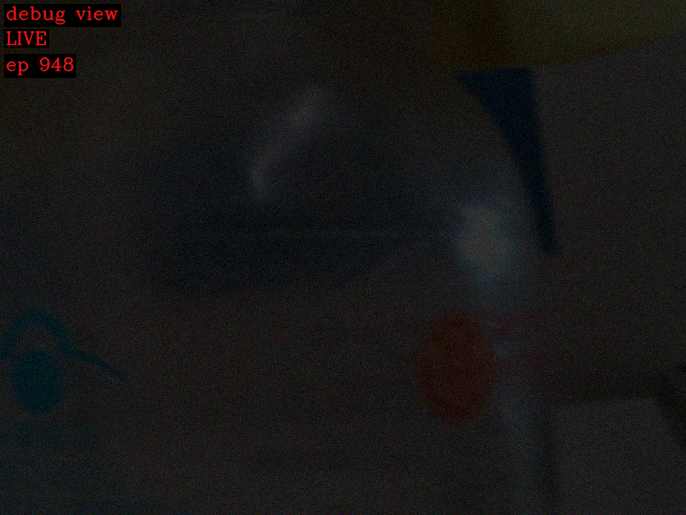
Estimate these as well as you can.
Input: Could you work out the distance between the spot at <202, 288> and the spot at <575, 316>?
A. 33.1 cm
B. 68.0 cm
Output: B
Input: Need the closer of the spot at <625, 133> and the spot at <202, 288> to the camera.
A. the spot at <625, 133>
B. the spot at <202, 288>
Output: B
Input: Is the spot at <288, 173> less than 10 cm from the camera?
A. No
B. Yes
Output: B
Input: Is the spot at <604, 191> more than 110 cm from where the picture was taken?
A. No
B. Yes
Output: A
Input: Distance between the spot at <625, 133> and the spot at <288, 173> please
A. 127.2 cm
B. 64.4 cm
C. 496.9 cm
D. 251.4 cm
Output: B
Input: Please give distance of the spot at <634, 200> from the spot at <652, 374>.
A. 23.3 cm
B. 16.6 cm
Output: B
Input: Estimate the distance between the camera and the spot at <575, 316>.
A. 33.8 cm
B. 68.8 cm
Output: B
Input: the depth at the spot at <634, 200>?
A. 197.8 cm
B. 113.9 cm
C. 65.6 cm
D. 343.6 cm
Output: C
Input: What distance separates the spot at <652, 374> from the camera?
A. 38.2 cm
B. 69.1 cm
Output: B
